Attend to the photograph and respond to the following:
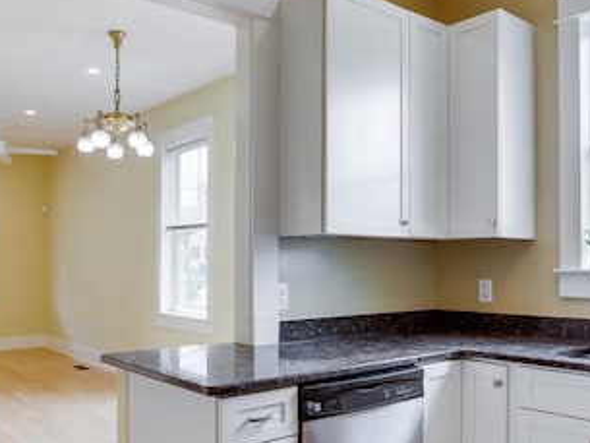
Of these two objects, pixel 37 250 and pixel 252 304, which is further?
pixel 37 250

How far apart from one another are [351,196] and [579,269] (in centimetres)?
119

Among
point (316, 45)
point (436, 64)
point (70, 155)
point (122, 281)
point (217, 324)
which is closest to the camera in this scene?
point (316, 45)

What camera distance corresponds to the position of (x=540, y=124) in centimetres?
307

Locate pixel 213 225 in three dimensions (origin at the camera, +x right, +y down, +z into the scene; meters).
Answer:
(-0.69, 0.04, 5.09)

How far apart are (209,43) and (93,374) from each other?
4022 millimetres

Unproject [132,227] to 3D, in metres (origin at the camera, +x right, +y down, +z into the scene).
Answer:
(-1.71, 0.07, 6.36)

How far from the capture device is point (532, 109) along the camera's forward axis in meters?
3.09

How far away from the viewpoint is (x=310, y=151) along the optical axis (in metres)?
2.55

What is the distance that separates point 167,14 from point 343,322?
219 centimetres

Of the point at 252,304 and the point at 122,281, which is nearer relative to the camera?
the point at 252,304

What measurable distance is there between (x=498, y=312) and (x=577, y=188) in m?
0.75

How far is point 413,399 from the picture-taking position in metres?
2.34

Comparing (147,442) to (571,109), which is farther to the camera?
(571,109)

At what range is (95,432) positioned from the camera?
14.5ft

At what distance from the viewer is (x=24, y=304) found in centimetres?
844

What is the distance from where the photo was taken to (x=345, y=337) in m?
2.98

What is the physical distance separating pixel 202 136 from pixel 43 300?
4651 mm

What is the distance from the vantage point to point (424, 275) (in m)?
3.47

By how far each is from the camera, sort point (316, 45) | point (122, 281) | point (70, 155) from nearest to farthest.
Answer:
point (316, 45) < point (122, 281) < point (70, 155)

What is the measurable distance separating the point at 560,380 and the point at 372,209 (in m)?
1.01

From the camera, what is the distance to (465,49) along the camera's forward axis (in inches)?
119

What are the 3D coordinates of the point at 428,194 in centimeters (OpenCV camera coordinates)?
(64, -13, 294)
